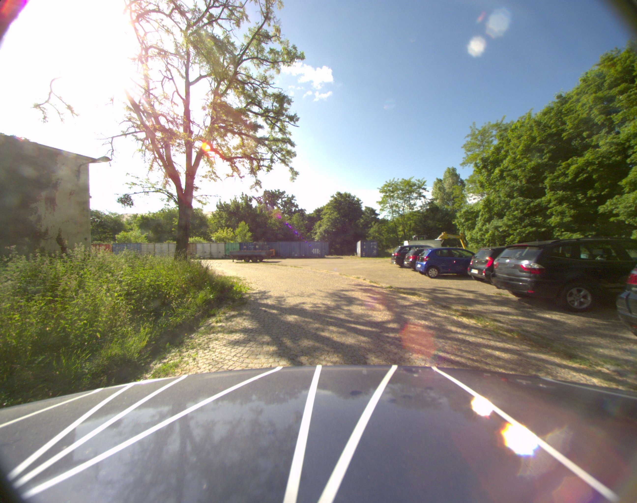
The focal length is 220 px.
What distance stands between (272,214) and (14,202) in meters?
51.3

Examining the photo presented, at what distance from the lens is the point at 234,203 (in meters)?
51.5

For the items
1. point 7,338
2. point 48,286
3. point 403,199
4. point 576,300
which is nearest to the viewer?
point 7,338

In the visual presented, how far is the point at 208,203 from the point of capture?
10.9 meters

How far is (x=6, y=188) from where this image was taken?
7.89 metres

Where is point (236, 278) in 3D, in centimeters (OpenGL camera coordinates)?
(-492, -142, -1316)

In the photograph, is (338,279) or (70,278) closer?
(70,278)

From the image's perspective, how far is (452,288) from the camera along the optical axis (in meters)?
8.82

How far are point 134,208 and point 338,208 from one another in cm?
4251

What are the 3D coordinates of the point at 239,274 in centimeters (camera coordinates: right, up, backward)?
(-522, -137, -1463)

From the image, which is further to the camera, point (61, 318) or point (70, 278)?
point (70, 278)

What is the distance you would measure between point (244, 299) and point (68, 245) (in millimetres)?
8711

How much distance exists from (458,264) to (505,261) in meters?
4.42

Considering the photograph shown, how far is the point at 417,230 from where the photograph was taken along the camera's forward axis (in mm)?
44038

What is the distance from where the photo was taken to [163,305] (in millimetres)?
5078

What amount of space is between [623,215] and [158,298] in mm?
24629

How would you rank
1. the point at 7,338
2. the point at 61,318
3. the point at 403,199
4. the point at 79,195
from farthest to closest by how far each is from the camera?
the point at 403,199 > the point at 79,195 > the point at 61,318 > the point at 7,338

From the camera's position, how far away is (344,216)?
48.8m

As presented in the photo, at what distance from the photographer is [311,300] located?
283 inches

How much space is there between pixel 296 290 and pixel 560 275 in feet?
24.8

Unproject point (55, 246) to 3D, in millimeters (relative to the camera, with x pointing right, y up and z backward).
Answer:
(-10948, 319, -9260)

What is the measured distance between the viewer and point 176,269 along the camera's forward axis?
6.69 m

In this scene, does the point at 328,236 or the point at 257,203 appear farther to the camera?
the point at 257,203
